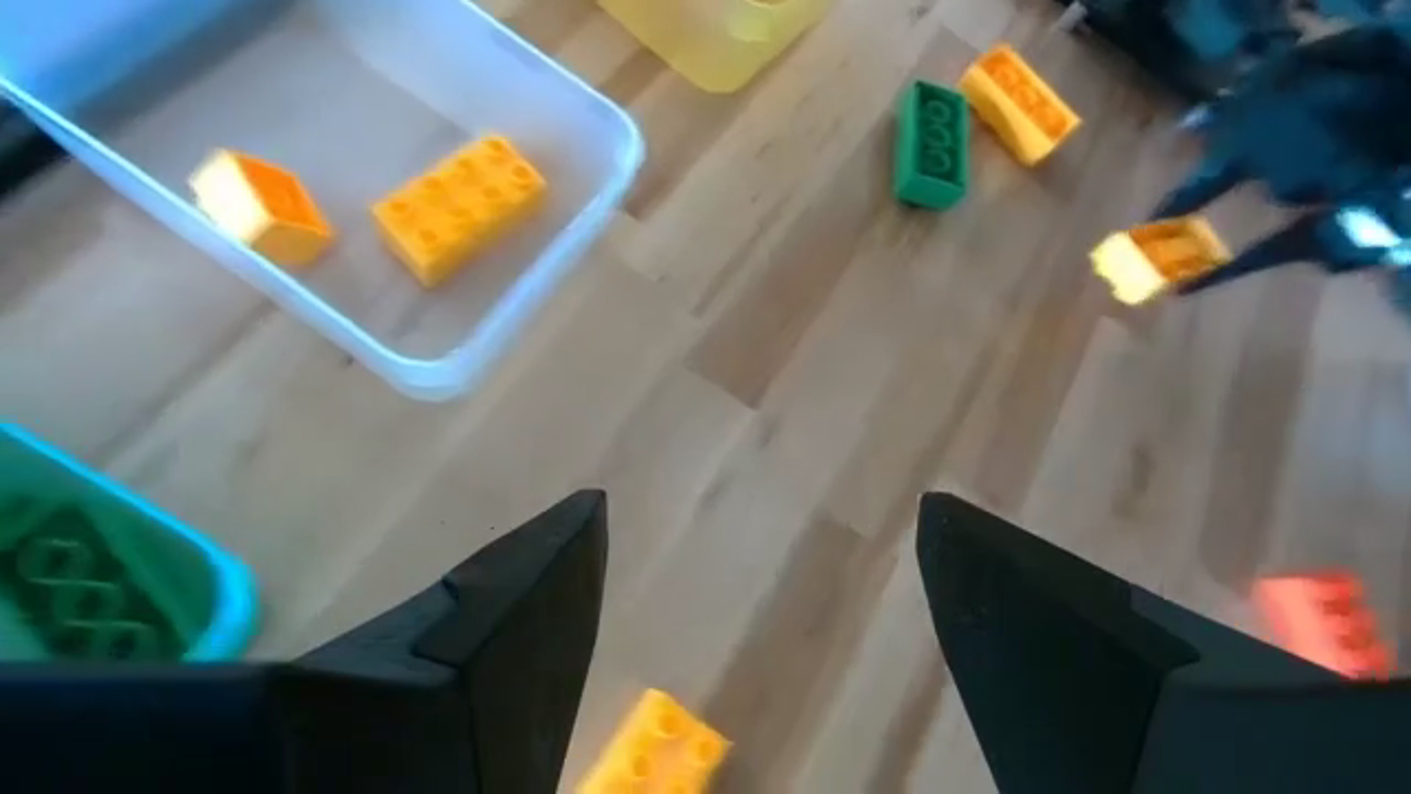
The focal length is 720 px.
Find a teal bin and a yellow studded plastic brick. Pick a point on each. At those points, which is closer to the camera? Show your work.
Teal bin: pixel (124, 592), depth: about 21.6 cm
Yellow studded plastic brick: pixel (453, 210), depth: about 28.3 cm
Depths: 21.6 < 28.3
Closer to the camera: teal bin
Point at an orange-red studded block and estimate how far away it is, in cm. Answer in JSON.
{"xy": [1315, 609], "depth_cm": 35.0}
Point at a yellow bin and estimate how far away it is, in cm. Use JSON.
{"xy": [717, 36], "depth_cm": 33.4}
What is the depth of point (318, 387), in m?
0.27
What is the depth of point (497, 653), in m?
0.06
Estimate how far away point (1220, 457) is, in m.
0.39
